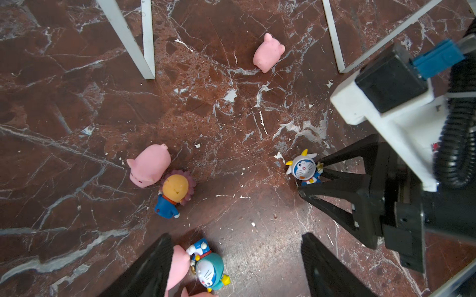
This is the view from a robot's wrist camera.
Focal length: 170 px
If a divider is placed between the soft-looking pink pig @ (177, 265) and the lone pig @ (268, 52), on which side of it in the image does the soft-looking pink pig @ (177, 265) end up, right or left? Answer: left
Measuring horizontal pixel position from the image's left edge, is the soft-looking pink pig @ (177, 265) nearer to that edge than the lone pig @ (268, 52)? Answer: yes
